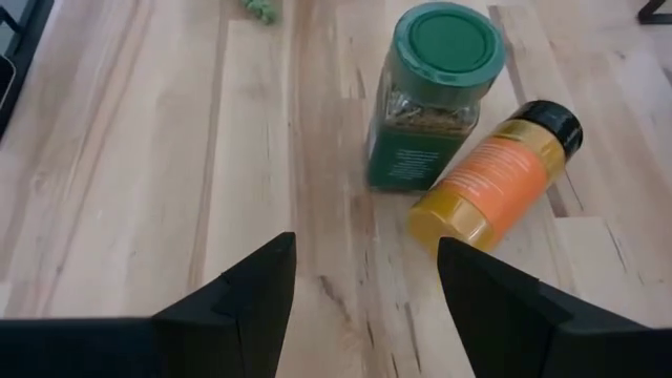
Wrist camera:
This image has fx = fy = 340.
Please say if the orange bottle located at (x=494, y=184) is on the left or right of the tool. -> Right
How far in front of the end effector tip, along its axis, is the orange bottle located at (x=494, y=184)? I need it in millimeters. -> 71mm
